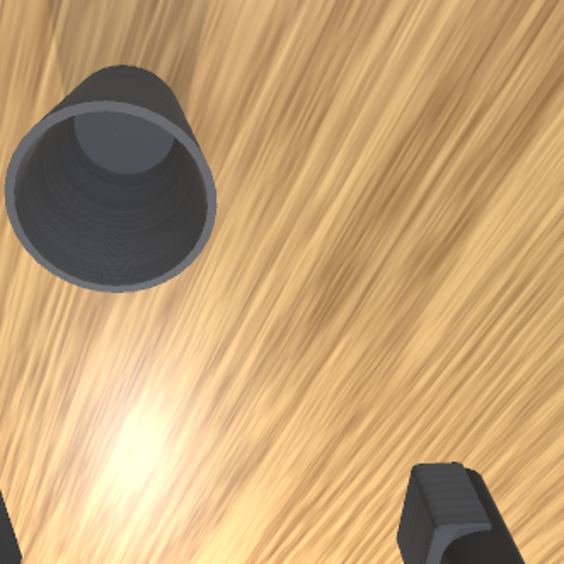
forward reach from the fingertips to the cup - 167 millimeters.
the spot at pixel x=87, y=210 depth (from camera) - 251 millimeters.
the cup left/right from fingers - Left by 32 millimeters.
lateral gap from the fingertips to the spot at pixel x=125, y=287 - Left by 24 millimeters.
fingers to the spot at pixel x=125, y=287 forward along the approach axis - 105 millimeters.
